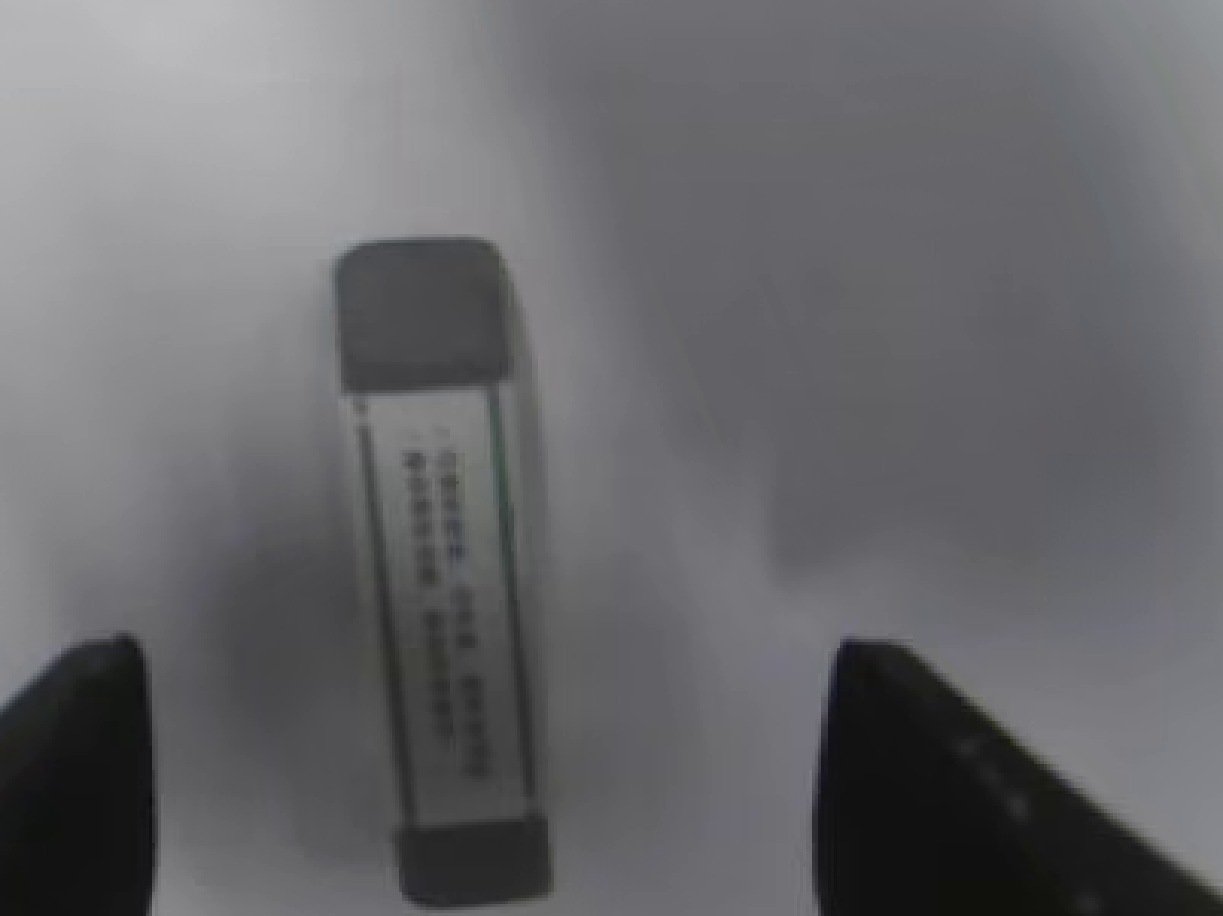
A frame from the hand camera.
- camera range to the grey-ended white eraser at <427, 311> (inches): 5.3
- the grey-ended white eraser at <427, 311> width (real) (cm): 1.6
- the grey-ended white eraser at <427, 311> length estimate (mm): 67
